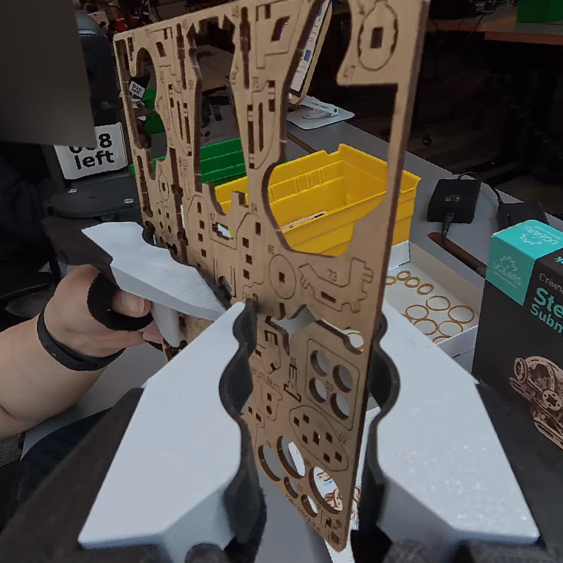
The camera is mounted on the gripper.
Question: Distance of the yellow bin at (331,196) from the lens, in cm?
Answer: ~72.3 centimetres.

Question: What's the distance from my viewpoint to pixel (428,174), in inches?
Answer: ~31.8 inches.

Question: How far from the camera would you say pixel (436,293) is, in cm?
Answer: ~49.3 centimetres.

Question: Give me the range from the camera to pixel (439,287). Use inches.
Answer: ~19.7 inches.

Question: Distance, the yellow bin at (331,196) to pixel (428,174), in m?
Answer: ~0.233 metres.

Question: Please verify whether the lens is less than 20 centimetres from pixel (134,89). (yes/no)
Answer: No.

